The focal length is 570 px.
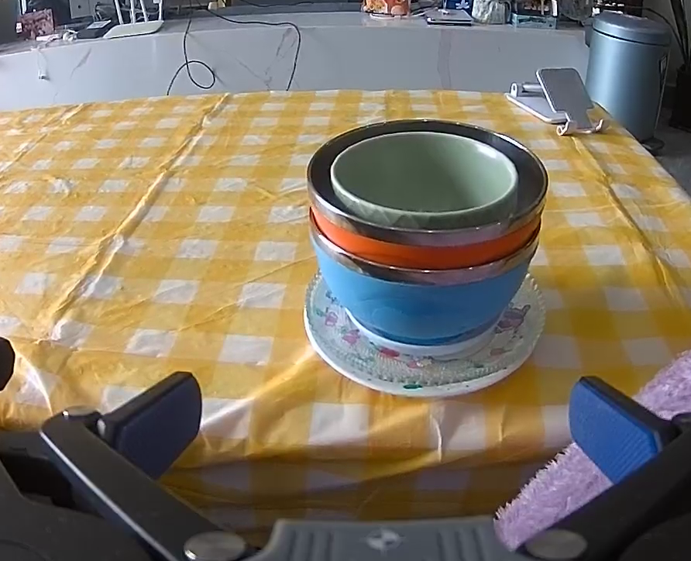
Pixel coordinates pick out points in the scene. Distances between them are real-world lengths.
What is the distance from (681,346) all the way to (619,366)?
0.176ft

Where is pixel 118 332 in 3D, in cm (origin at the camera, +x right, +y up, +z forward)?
(-15.3, -3.6, 37.0)

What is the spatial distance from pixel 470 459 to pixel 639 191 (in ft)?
1.199

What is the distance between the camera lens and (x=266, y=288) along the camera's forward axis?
0.407 metres

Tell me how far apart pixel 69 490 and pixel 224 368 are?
0.266 meters

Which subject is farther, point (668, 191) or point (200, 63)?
point (200, 63)

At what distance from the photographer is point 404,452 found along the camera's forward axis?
0.992 feet

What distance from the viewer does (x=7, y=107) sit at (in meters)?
1.799

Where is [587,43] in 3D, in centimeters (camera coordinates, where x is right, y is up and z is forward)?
(73.7, 72.3, 156.4)

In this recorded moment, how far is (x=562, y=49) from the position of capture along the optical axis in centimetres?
164.4

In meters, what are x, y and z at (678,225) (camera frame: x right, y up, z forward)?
(0.301, 0.046, 0.464)

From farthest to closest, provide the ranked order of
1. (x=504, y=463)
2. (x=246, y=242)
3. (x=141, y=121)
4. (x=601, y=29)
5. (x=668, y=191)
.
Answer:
1. (x=601, y=29)
2. (x=141, y=121)
3. (x=668, y=191)
4. (x=246, y=242)
5. (x=504, y=463)

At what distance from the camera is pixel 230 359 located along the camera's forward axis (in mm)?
349

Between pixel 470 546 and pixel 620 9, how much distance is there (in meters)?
2.072

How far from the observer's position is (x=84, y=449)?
8.0 centimetres

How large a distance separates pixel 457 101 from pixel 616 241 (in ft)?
1.201

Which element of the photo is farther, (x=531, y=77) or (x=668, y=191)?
(x=531, y=77)

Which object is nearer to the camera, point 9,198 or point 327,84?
point 9,198

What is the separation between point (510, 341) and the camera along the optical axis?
329 mm

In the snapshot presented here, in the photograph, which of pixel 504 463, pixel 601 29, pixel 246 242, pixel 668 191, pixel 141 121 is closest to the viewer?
pixel 504 463

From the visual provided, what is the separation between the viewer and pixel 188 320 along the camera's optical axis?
37.9 cm

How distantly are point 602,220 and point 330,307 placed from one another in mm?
266

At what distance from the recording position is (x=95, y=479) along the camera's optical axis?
0.072 metres
